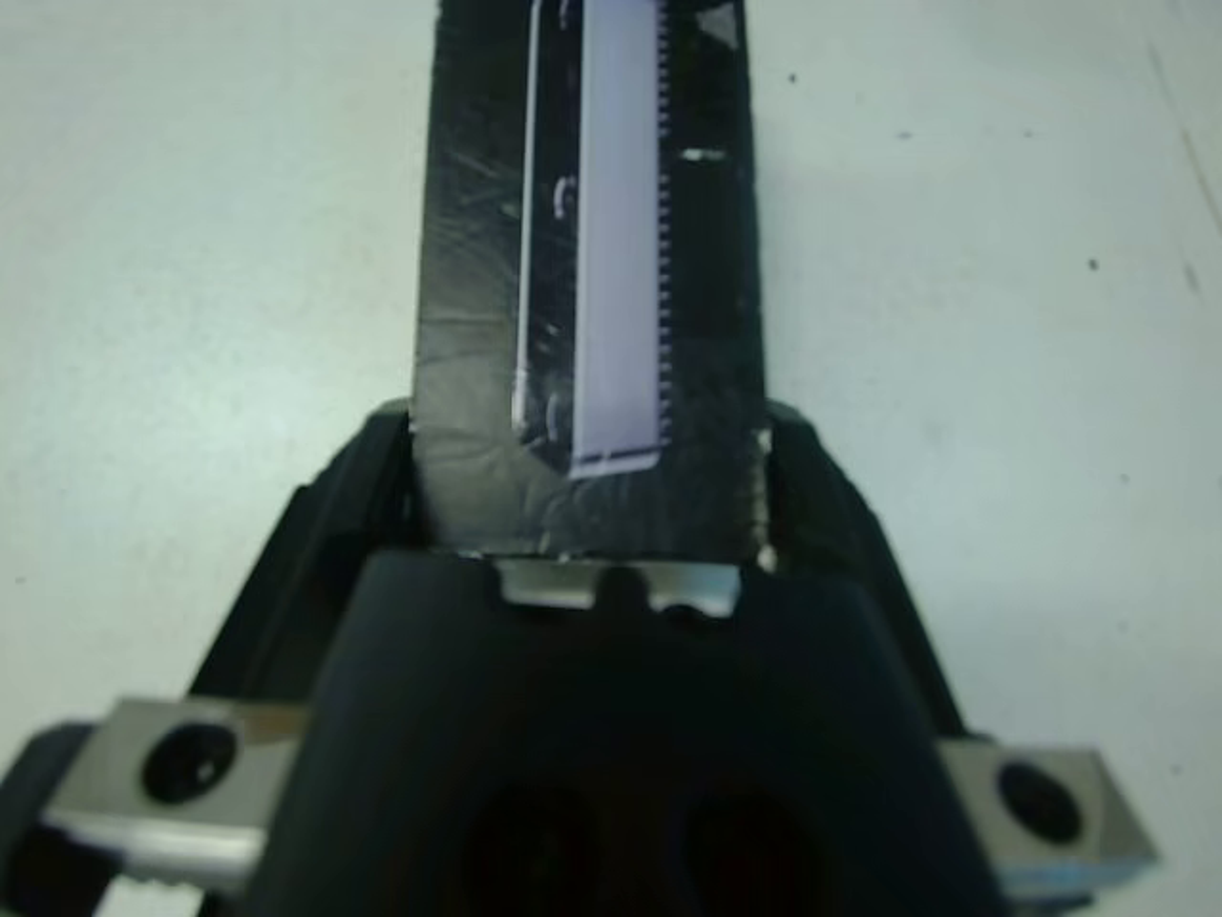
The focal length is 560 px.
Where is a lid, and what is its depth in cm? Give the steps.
Position in the image: (611, 232)
Edge pixels: (421, 281), (757, 281)
Apparent size = 757 - 421 = 336 px
Real size ≈ 5.6 cm
Depth = focal length × real size / apparent size = 560 × 5.6 / 336 = 9.3 cm
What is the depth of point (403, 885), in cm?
3.7
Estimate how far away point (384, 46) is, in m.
0.121
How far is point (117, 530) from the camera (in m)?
0.098
